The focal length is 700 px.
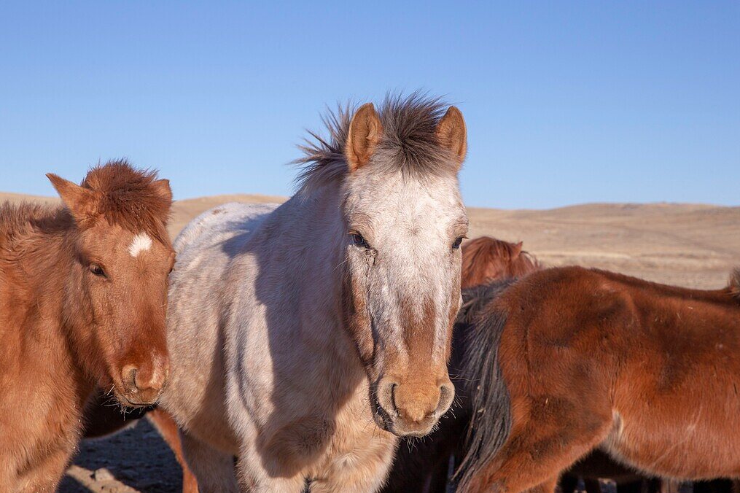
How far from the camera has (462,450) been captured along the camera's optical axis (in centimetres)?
454

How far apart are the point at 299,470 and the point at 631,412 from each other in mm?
1973

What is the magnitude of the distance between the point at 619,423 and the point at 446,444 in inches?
44.8

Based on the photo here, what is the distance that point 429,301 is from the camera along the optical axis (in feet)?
9.18

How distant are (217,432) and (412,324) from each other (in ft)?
6.34

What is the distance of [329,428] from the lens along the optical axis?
3.43m

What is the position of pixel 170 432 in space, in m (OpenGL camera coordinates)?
(-1.61, -1.50, -5.65)

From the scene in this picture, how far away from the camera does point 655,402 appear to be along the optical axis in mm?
4116

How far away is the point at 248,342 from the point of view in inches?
144

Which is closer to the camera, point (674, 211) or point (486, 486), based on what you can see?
point (486, 486)

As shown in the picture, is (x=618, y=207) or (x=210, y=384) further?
(x=618, y=207)

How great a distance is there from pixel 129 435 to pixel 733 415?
646 centimetres

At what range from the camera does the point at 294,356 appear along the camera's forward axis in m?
3.52

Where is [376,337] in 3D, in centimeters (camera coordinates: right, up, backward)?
(3, -37, -287)

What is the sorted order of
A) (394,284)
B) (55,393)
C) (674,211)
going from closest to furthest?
(394,284) → (55,393) → (674,211)

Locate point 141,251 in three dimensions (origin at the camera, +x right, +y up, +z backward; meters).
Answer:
(-1.18, -0.02, -3.62)

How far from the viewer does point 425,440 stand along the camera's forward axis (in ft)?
15.0

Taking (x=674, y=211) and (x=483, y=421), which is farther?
(x=674, y=211)

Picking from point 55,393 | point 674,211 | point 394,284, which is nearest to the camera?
point 394,284

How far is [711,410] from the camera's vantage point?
4162 mm

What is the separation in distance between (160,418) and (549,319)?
3210 millimetres

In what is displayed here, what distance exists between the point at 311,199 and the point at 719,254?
3238cm

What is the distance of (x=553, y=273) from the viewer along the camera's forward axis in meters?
4.66
